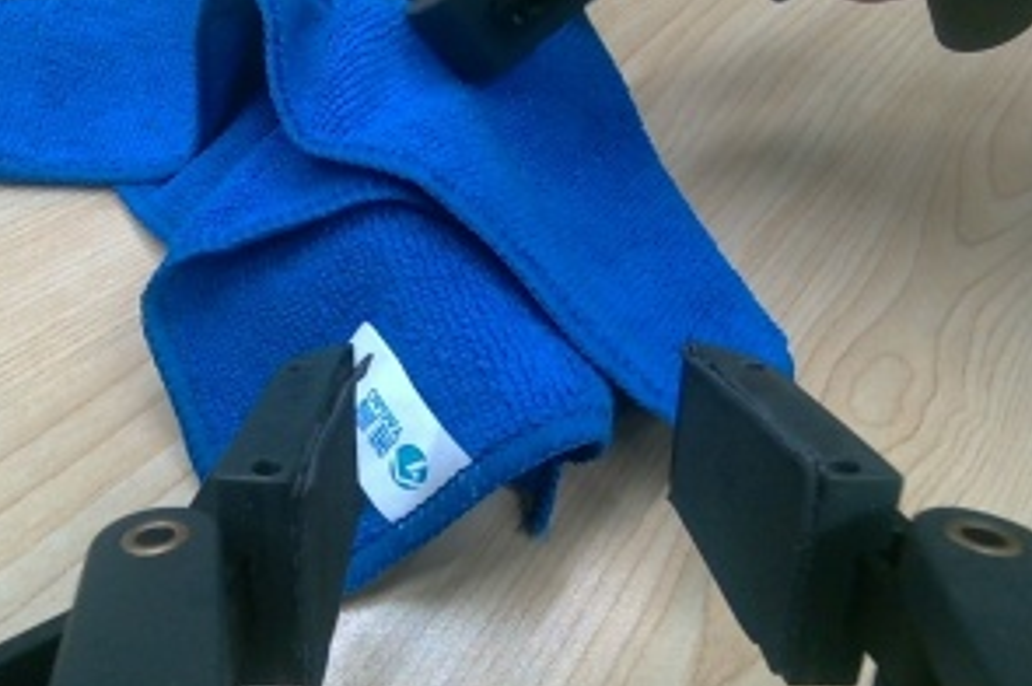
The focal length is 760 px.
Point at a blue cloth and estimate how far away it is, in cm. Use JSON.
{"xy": [358, 190], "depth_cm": 14.3}
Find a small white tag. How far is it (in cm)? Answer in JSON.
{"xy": [407, 453], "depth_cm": 13.4}
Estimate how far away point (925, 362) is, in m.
0.185
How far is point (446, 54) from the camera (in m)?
0.165
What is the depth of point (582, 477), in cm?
16.1
